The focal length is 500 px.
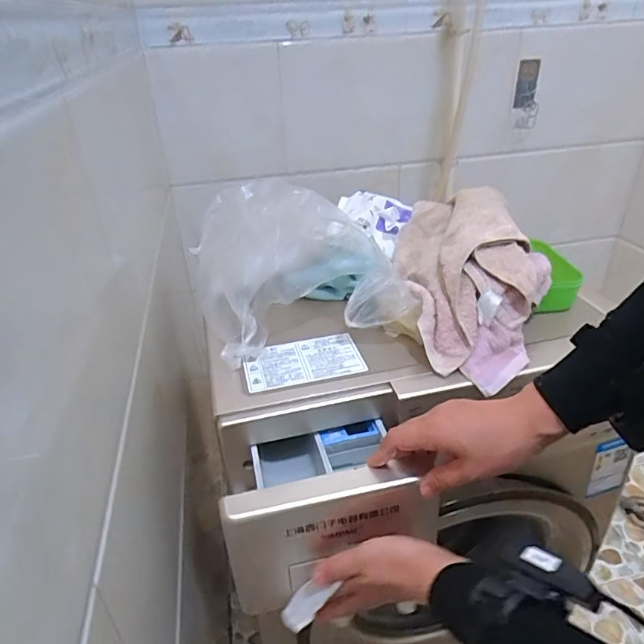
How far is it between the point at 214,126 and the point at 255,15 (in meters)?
0.241

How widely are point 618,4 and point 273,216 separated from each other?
1.152 m

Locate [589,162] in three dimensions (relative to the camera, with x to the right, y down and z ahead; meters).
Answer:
(0.769, -0.459, 1.424)

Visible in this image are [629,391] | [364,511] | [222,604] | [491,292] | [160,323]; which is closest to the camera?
[629,391]

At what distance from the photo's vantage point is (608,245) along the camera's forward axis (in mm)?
1575

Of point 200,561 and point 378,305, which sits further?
point 200,561

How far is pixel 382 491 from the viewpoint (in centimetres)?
47.0

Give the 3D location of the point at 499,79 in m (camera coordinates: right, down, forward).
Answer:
(0.430, -0.589, 1.201)

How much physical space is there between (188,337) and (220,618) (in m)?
0.718

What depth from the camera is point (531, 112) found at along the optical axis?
1.293m

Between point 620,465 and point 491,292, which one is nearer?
point 491,292

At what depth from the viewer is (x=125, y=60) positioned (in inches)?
32.16

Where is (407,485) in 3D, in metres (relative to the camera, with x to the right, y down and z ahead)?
(0.081, 0.156, 0.473)

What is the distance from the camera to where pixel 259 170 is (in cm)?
125.9

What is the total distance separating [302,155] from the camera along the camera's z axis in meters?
1.280

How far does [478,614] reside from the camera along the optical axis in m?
0.348

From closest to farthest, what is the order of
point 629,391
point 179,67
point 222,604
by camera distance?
1. point 629,391
2. point 179,67
3. point 222,604

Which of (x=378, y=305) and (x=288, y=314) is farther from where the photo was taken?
(x=288, y=314)

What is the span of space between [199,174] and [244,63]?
271 mm

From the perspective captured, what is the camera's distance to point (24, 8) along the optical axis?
0.381m

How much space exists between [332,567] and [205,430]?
4.050 feet

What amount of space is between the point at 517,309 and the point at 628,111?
1.108 meters

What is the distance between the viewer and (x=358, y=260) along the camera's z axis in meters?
0.717
